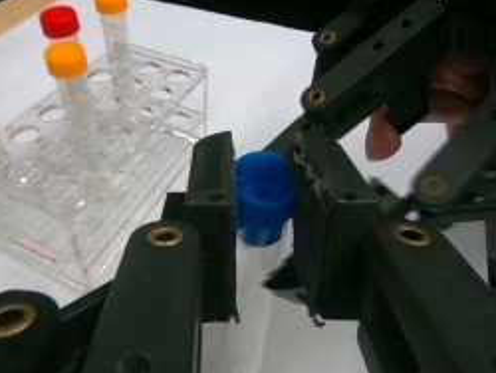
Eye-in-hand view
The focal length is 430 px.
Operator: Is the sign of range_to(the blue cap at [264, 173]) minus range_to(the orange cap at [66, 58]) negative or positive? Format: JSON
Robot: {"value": "negative"}
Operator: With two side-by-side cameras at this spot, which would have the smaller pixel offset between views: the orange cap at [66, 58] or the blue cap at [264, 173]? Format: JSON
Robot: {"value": "the orange cap"}
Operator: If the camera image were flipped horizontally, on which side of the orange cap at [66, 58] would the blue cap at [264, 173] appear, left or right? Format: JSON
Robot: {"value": "left"}
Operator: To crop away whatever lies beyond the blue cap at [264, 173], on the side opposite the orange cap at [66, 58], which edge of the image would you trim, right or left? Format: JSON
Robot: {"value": "right"}
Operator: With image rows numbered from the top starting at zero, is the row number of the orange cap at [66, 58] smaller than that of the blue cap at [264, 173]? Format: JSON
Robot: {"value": "yes"}
